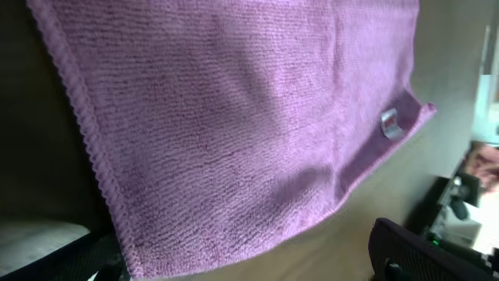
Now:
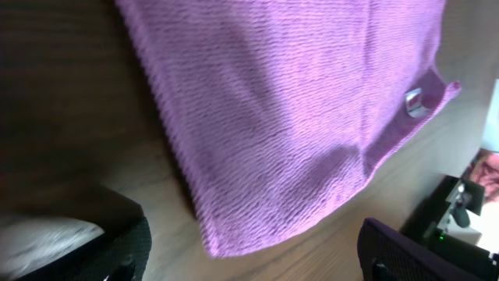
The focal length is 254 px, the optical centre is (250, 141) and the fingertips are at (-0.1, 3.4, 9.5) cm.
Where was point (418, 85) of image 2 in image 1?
[393, 105]
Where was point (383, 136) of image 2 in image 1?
[357, 157]
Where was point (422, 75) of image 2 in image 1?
[396, 96]
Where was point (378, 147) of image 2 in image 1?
[352, 169]
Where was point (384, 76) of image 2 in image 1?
[356, 96]
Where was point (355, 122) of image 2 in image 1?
[327, 142]
